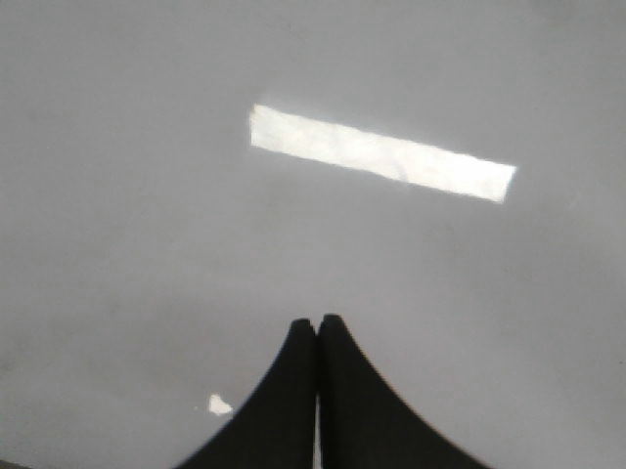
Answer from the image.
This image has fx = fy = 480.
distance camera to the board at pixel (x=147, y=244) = 204 mm
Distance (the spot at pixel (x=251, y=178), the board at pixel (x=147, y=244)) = 53 mm
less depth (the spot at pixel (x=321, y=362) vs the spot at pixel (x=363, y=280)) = the spot at pixel (x=321, y=362)
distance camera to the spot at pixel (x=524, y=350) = 203 mm
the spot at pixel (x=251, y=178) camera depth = 216 mm
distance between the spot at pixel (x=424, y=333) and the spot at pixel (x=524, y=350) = 42 mm
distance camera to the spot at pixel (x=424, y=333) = 206 mm
